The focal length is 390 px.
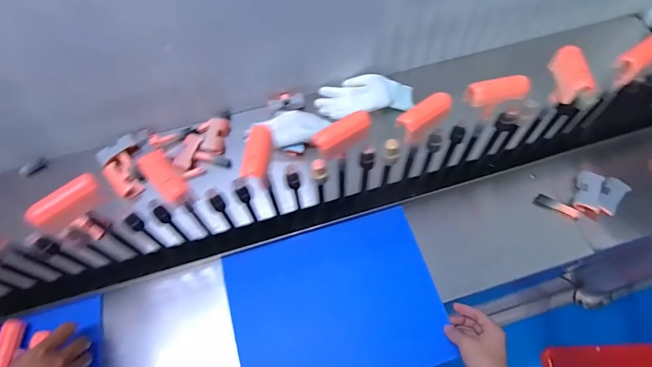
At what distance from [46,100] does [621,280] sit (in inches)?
69.11

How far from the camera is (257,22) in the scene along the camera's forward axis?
79.1 cm

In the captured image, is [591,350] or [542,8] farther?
[591,350]

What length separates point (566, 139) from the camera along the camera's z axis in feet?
2.42

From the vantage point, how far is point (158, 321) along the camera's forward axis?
1313mm

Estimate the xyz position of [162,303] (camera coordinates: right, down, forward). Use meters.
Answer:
(-0.540, 0.396, 1.297)

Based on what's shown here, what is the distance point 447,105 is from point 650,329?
1608 mm

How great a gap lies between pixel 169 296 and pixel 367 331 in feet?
2.90

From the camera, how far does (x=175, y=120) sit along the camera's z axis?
801 mm

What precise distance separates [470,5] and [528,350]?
1286 mm

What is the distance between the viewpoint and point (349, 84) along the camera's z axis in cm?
84.3

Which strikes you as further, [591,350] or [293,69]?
[591,350]

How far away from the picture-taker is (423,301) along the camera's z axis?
65.8cm

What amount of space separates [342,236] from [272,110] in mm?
318

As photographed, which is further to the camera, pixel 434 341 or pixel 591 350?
pixel 591 350

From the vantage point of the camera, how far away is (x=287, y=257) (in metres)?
0.67

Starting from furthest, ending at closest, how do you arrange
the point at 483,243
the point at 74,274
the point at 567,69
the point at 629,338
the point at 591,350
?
the point at 629,338, the point at 591,350, the point at 483,243, the point at 74,274, the point at 567,69

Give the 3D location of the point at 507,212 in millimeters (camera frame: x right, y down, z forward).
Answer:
(435, 70, 918)

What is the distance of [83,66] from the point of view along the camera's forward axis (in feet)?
2.10

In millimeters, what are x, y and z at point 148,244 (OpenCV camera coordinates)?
(-304, 104, 671)

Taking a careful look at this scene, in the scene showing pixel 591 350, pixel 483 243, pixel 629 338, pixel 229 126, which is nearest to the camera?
pixel 229 126

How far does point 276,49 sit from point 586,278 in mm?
1353

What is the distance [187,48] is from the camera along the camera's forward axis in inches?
29.04
